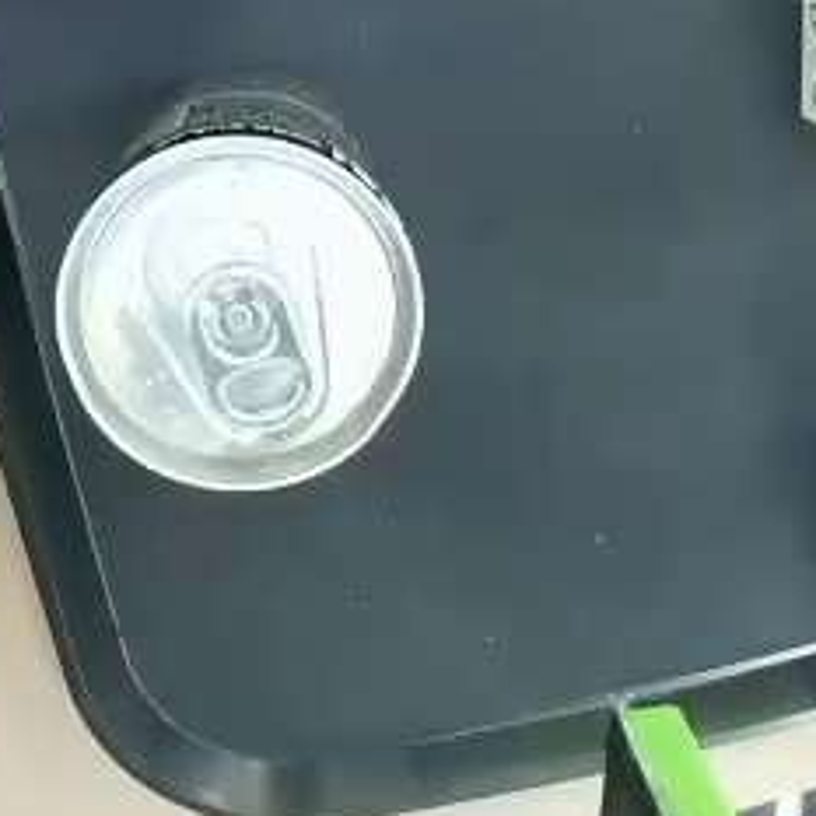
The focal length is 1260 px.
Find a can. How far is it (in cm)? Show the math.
Location: (243, 302)
Edges: (107, 436), (367, 176)
Size in pixels = sqrt((367 - 107)**2 + (436 - 176)**2) = 368 px
Actual size ~ 5.3 cm
Distance = focal length * actual size / size in pixels = 1260 * 5.3 / 368 = 18.1 cm
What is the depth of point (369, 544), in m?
0.320
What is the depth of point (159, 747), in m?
0.334
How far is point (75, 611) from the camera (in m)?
0.317
